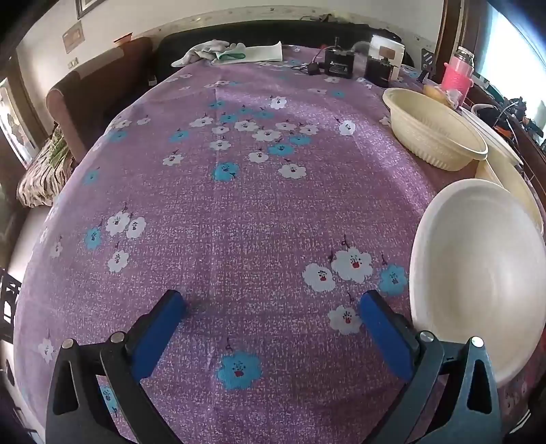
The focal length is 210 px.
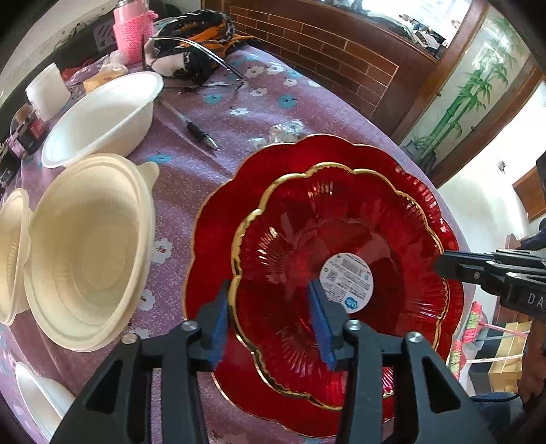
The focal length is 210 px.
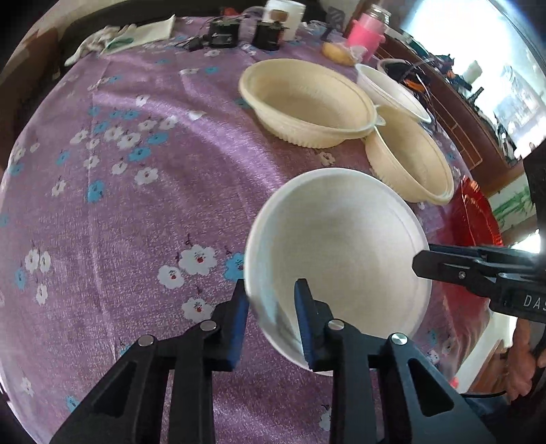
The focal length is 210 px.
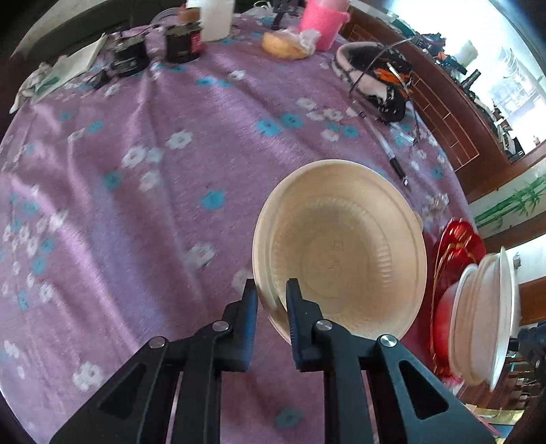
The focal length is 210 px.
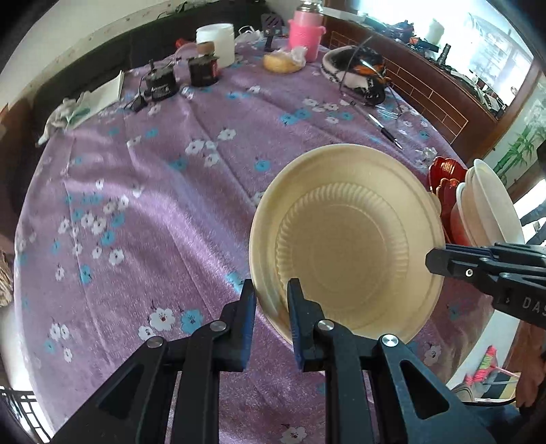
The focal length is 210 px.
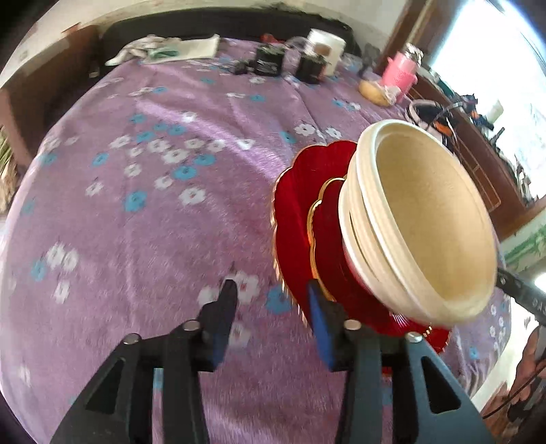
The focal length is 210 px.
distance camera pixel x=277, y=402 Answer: 0.110 m
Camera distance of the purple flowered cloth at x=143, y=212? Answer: 0.157 m
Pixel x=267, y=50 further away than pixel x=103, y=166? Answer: yes
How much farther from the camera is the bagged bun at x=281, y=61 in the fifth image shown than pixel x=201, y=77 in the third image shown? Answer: 0.126 m
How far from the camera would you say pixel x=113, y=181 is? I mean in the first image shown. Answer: 0.164 m
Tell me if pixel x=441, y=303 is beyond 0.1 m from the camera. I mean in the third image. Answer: yes
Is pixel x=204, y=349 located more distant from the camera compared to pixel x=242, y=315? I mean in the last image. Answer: no
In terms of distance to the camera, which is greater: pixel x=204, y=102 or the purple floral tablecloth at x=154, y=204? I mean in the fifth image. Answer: pixel x=204, y=102
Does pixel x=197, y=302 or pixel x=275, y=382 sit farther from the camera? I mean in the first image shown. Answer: pixel x=197, y=302
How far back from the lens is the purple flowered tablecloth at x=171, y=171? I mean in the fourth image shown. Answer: 0.167 m
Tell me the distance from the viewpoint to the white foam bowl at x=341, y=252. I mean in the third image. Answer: 0.152 m
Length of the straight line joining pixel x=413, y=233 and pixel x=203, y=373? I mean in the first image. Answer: 0.167 m
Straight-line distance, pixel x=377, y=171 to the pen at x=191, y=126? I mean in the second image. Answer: 0.180 m
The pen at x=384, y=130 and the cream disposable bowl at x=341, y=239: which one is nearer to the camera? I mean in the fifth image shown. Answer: the cream disposable bowl
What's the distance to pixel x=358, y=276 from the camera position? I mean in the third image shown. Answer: 0.148 m
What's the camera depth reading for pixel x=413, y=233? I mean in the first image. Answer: 0.133 m
